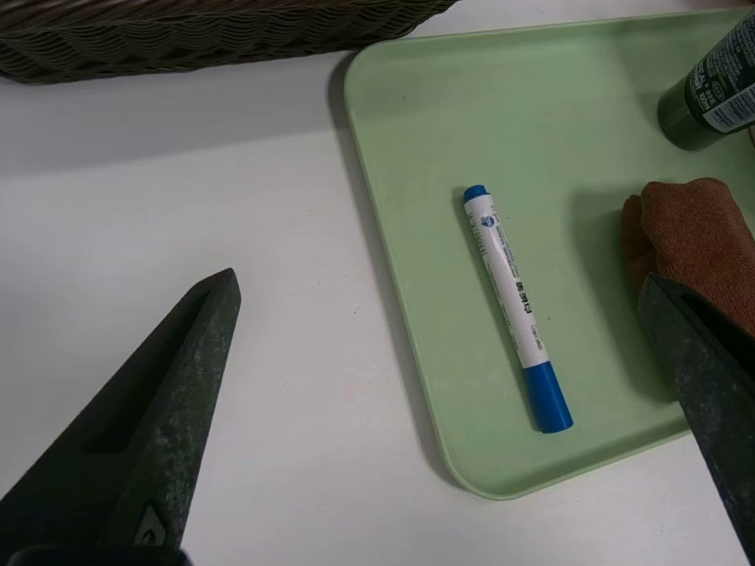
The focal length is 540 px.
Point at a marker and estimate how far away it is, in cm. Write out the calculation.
Location: (515, 303)
Edges: (469, 188), (558, 432)
Apparent size = √((558 − 469)² + (432 − 188)²) = 260 px
Real size ≈ 14.4 cm
Distance = focal length × real size / apparent size = 540 × 14.4 / 260 = 29.9 cm
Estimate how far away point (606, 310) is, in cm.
32.8
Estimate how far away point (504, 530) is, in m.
0.29
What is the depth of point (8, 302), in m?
0.26
